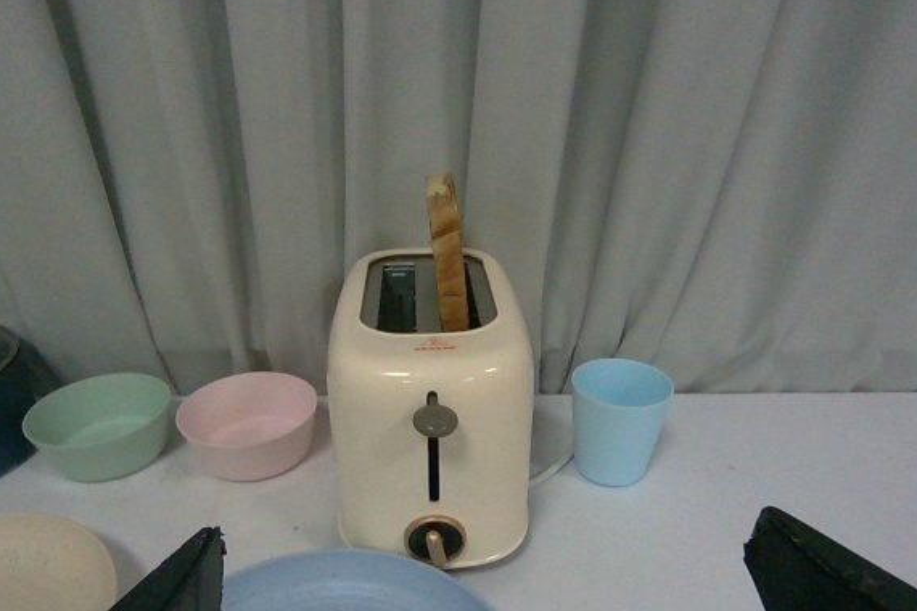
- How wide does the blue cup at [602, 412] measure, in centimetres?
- Approximately 6.5 centimetres.
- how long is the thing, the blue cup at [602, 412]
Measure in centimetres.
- Around 10.1 centimetres long.
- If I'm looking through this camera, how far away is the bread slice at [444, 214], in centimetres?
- 40.2 centimetres or so.
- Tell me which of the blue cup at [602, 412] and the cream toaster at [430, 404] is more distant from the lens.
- The blue cup is the more distant one.
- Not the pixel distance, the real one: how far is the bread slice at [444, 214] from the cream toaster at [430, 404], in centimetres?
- It's about 12.8 centimetres.
